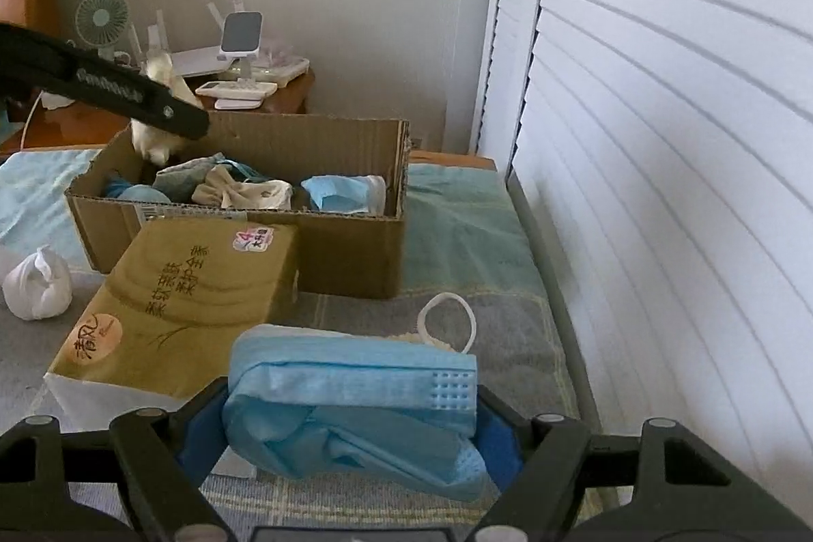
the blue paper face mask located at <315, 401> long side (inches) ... 2.2
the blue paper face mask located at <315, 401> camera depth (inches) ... 4.2
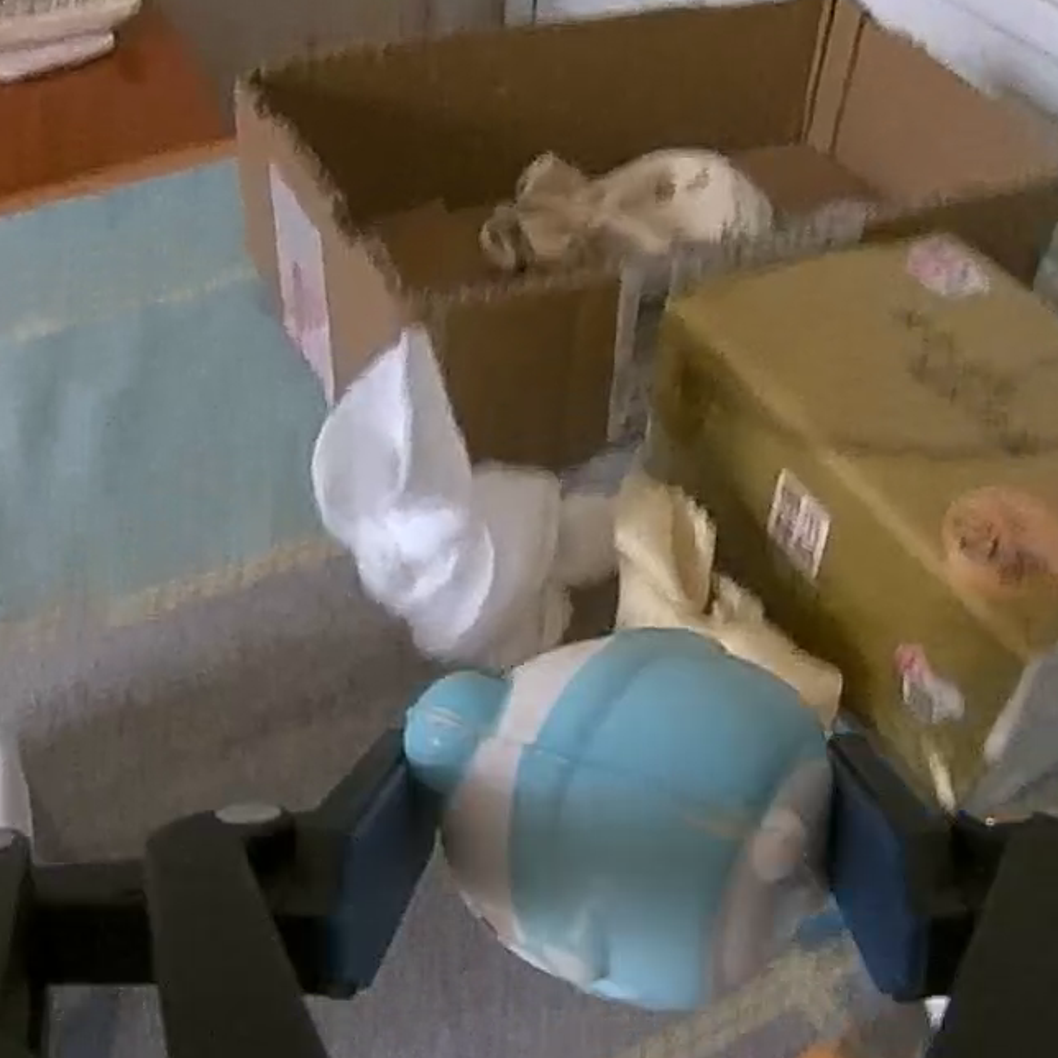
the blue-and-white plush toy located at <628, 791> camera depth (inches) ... 4.7
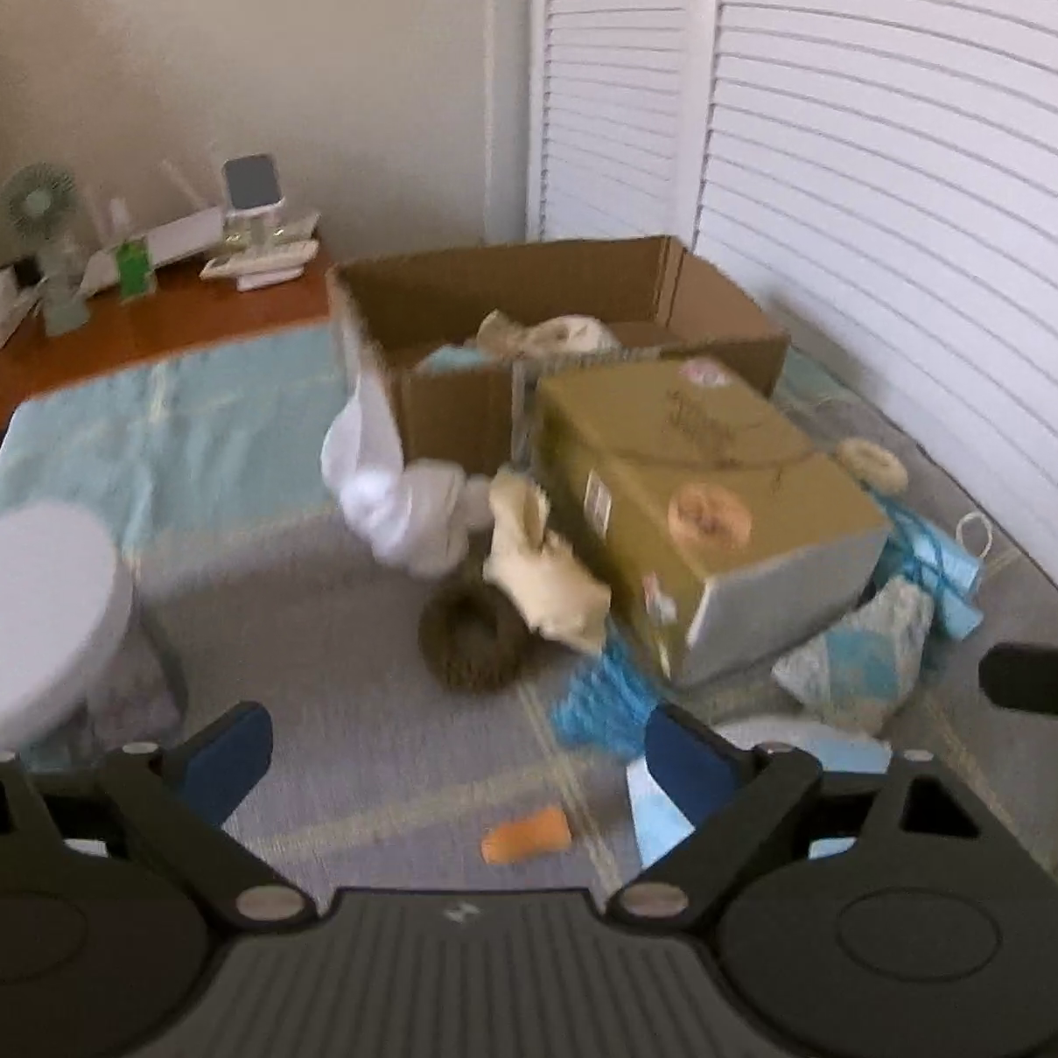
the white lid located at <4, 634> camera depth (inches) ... 6.4
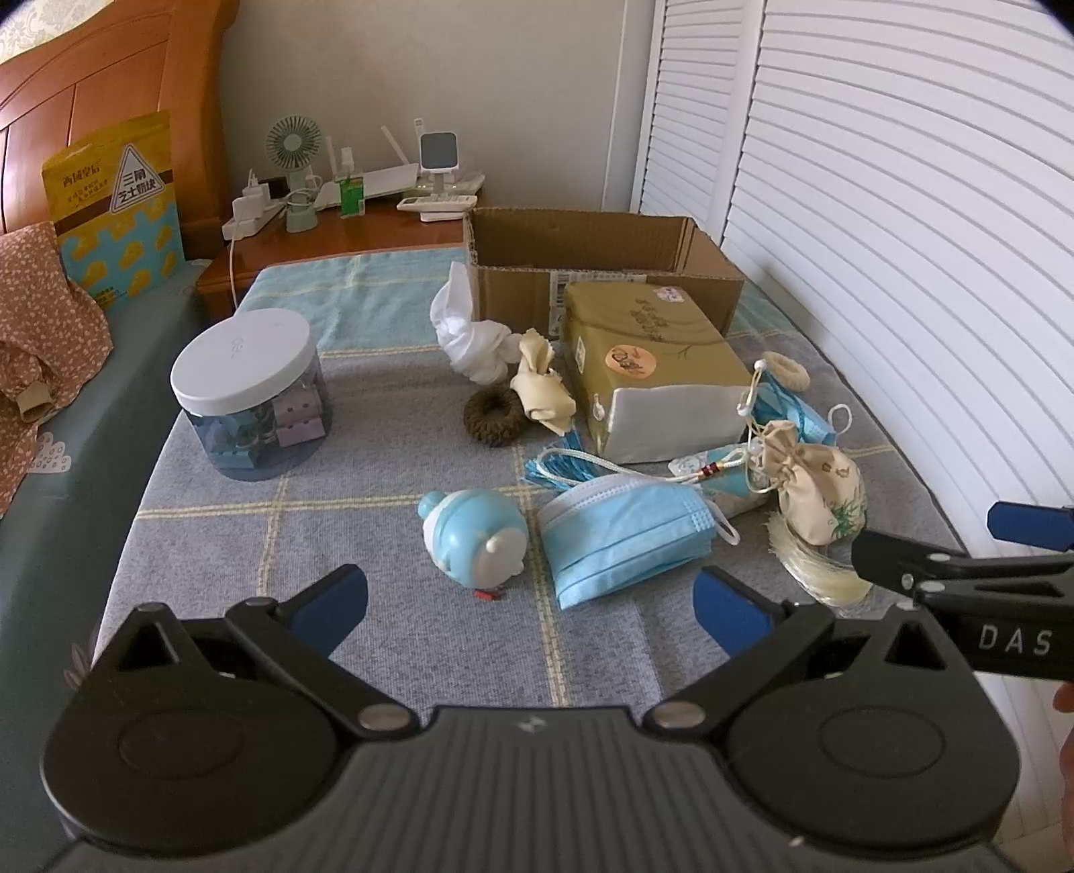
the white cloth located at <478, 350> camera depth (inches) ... 12.6
